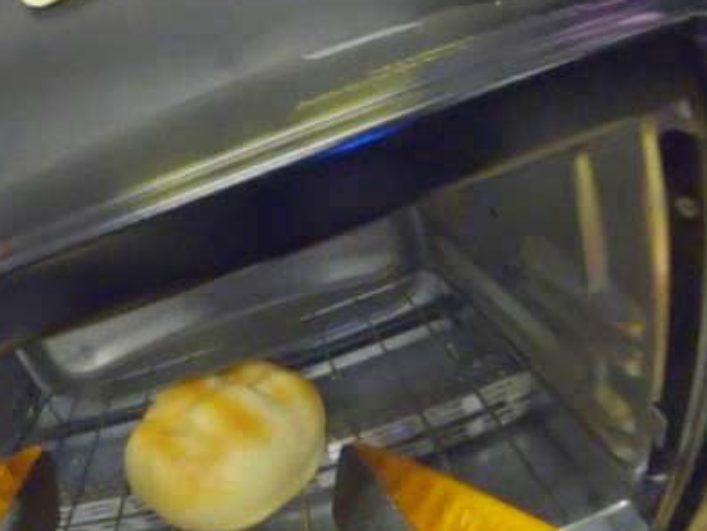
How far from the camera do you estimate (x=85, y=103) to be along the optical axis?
0.498m

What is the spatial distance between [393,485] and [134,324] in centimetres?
23.5

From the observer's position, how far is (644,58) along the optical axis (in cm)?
8.1

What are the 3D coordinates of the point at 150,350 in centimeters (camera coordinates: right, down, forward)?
(-11.6, 5.8, 31.8)

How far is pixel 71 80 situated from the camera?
48.6 centimetres

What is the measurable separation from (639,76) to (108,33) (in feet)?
1.761

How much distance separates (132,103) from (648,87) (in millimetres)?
523

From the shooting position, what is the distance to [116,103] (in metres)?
0.506

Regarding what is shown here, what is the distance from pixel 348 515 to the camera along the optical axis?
5.45 inches

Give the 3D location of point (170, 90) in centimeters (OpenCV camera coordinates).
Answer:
(-17.2, -19.4, 51.6)

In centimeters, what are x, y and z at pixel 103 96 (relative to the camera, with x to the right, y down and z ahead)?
(-23.7, -18.9, 50.1)

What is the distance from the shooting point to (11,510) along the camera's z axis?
0.331 ft

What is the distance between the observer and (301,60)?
1.758 feet

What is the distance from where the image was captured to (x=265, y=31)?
0.519 metres

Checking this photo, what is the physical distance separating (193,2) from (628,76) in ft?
1.717

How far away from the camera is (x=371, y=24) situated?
538mm
